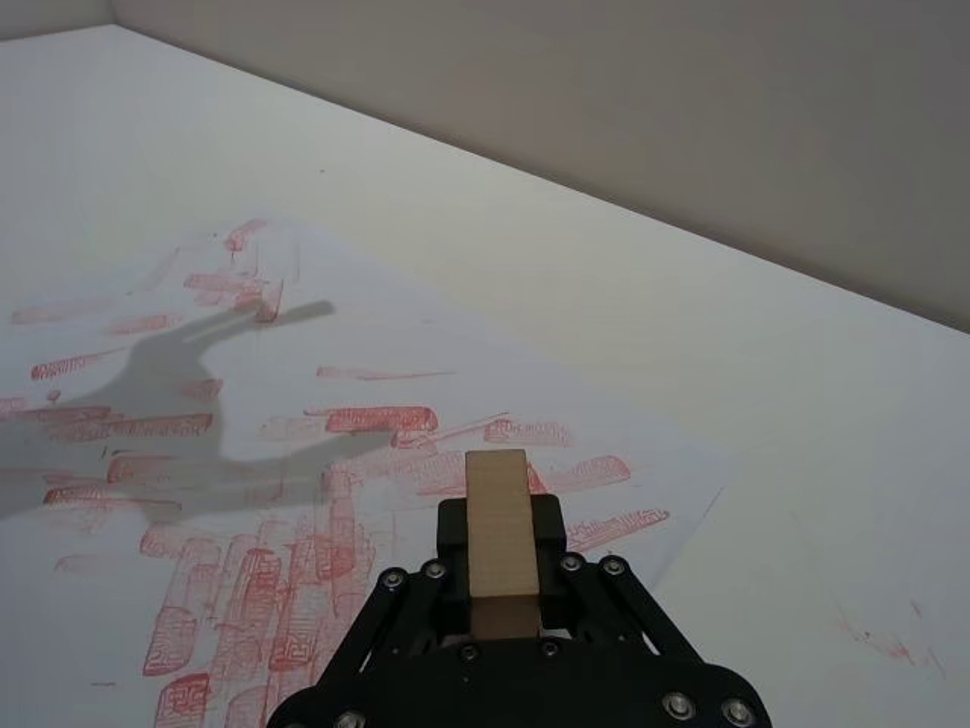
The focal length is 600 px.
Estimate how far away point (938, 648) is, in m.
0.17
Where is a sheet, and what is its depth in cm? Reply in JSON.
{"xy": [303, 455], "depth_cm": 21.8}
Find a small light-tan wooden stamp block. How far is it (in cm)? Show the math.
Location: (499, 514)
Endpoints: (468, 545), (536, 542)
Size in pixels = √((536 − 468)² + (545 − 542)²) = 68 px
Physical size ≈ 1.7 cm
Depth = focal length × physical size / size in pixels = 600 × 1.7 / 68 = 15.0 cm
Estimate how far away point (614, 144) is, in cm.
36.5
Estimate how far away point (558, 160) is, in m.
0.39
